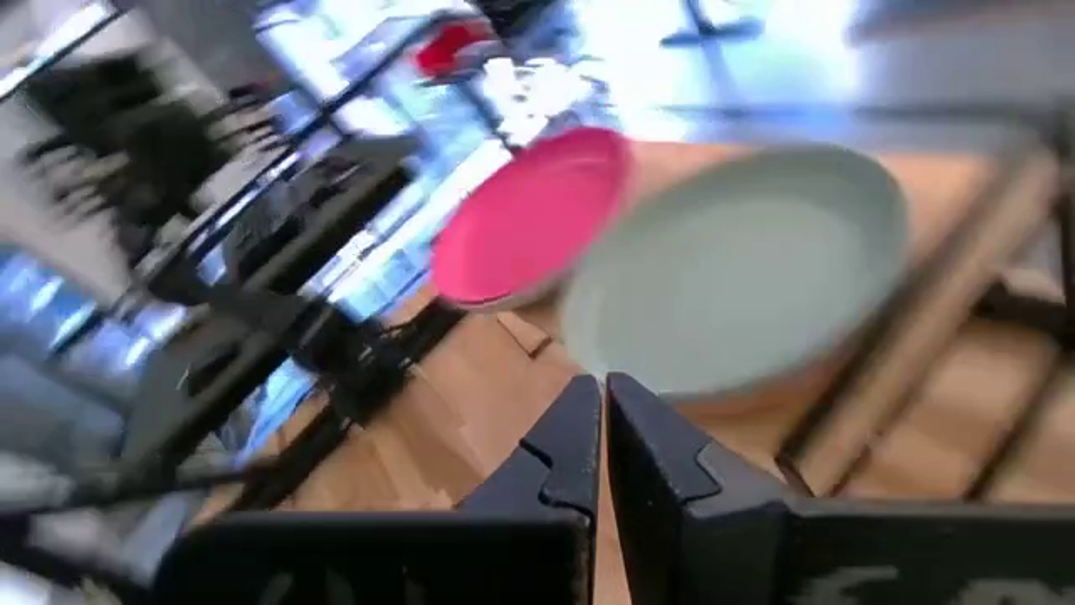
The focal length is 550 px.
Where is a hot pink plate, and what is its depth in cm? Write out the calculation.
Pixel: (531, 217)
Opposite edges: (452, 299), (617, 134)
Size in the image = sqrt((617 - 452)^2 + (299 - 134)^2) = 233 px
True size: about 18.7 cm
Distance = focal length * true size / size in the image = 550 * 18.7 / 233 = 44.1 cm
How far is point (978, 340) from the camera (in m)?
0.362
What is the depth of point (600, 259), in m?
0.355
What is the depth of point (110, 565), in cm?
63.4
